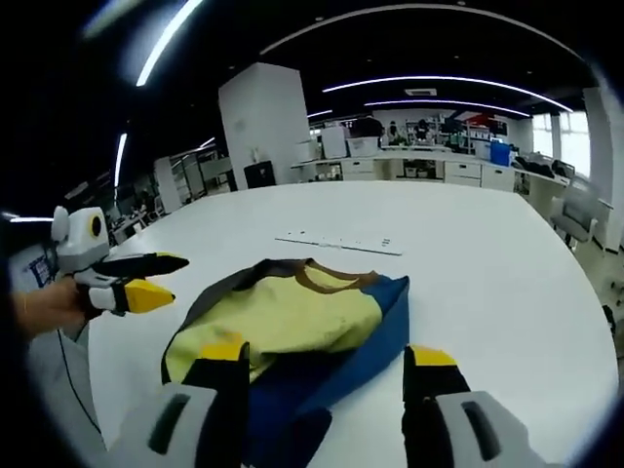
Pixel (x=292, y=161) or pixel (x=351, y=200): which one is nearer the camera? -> pixel (x=351, y=200)
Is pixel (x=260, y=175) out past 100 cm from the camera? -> yes
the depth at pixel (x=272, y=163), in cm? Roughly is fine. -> 262
